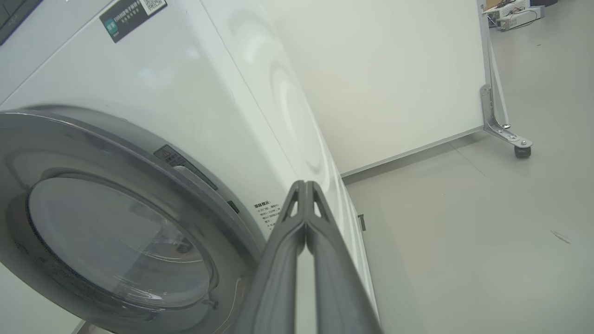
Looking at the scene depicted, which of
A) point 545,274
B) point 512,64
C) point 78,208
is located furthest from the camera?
point 512,64

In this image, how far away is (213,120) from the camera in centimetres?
22.1

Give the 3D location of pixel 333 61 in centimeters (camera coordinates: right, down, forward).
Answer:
(12.7, -33.6, 74.4)

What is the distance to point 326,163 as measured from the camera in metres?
0.585

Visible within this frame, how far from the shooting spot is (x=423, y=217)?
688 mm

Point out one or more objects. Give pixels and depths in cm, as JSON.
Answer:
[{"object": "door", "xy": [115, 232], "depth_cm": 37.3}]

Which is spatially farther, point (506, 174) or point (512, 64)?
point (512, 64)

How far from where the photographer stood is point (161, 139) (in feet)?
0.771

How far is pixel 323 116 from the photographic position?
83.1 centimetres

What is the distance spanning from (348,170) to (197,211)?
0.762 m

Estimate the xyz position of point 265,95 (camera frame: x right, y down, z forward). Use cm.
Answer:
(-3.8, -9.2, 30.5)

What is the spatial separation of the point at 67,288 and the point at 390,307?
2.123 feet

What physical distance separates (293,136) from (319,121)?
1.627 ft

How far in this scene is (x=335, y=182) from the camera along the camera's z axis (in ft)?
1.982

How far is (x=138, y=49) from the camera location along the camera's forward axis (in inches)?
7.76

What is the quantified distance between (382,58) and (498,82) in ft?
1.475

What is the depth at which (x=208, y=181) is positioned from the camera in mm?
253

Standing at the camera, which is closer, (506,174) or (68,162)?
(68,162)
